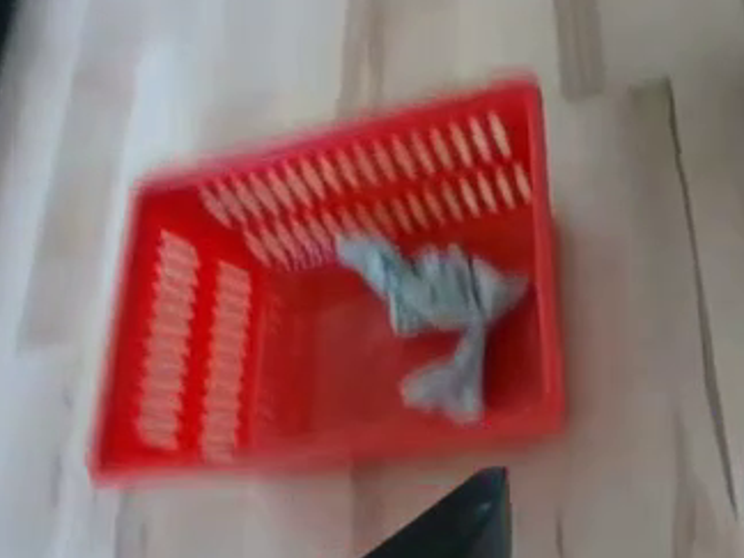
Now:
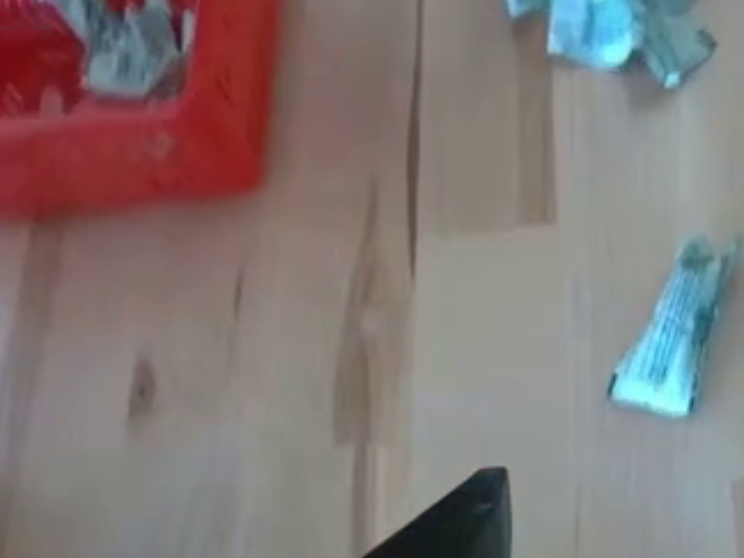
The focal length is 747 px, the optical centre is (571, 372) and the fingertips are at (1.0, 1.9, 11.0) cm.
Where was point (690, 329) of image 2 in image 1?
out of view
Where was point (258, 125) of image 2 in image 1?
[557, 361]
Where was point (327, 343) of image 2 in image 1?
out of view
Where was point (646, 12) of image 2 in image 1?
out of view
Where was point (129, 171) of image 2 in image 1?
[445, 424]
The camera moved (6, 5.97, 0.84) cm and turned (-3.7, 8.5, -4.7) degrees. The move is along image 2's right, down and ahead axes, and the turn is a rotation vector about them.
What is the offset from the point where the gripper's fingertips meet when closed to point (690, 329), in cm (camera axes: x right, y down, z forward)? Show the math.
Match in image 1: out of view, so can't triangulate
Estimated depth ~ 19.8 cm
Right of the camera = (x - centre x) * depth / focal length = (690 - 571) * 19.8 / 747 = 3.2 cm
Down from the camera = (y - centre y) * depth / focal length = (329 - 372) * 19.8 / 747 = -1.1 cm
From the fingertips = (right, down, depth) - fingertips = (3.2, -1.1, 19.8) - (1.0, 1.9, 11.0) = (2.2, -3.0, 8.8) cm
Between the fingers? no
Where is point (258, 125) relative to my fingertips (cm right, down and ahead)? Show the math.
Match in image 1: (557, 361)
Lens distortion: small
With the camera's turn undone = (557, 361) rotated by (3.7, -8.5, 4.7) degrees = (448, 306)
Disparity in x = 448 - 258 = 190 px
Pixels from centre = 448 - 571 = -123 px
Depth = (focal length * move right - pixels from centre * move ahead) / disparity = (747 * 6 - (-123) * 0.84) / 190 = (4482 - (-103.32)) / 190 = 4585.32 / 190 = 24.1 cm
Right of the camera ~ -10.2 cm
Down from the camera ~ -8.1 cm
From the fingertips = (right, down, depth) - fingertips = (-10.2, -8.1, 24.1) - (1.0, 1.9, 11.0) = (-11.2, -10.0, 13.1) cm
Between the fingers? no
